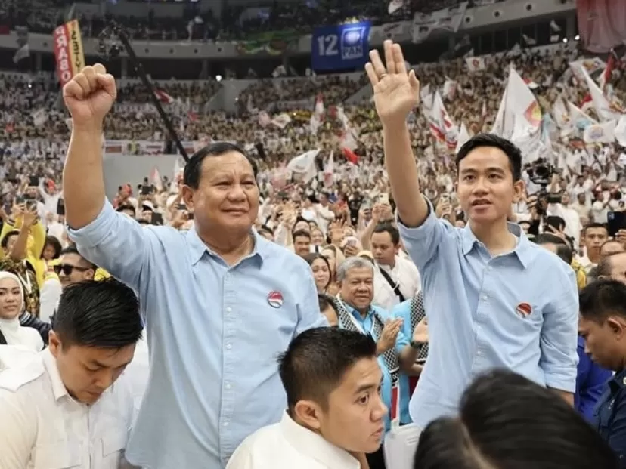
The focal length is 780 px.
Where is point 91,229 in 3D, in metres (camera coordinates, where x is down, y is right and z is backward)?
(-0.01, -0.55, -1.94)

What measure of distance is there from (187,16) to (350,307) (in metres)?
36.6

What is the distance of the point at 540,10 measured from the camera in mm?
25453

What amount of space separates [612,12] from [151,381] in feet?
64.5

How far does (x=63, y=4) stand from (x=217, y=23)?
25.0ft

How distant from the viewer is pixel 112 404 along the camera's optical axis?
218 cm

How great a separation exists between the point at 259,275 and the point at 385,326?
1541 mm

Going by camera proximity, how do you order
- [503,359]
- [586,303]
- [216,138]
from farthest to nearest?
1. [216,138]
2. [586,303]
3. [503,359]

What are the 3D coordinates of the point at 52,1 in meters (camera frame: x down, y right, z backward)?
(-11.30, -12.64, -37.84)

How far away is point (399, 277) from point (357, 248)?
1.22m

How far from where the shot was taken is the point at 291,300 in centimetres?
225

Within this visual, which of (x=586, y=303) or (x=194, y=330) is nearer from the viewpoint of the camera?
(x=194, y=330)

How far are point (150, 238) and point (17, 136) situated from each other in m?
30.5

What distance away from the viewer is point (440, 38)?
29953mm

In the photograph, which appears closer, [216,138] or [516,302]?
[516,302]

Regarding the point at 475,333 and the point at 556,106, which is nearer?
the point at 475,333

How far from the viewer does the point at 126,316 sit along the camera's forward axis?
2.04m

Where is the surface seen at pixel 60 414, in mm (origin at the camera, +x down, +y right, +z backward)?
(464, -650, -2010)

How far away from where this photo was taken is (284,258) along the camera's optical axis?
2.31 m

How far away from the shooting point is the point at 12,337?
13.3 feet

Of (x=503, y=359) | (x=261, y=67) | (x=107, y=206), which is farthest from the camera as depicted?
(x=261, y=67)

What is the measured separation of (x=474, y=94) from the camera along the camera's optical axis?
24.0 metres

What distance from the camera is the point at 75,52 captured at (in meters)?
19.3
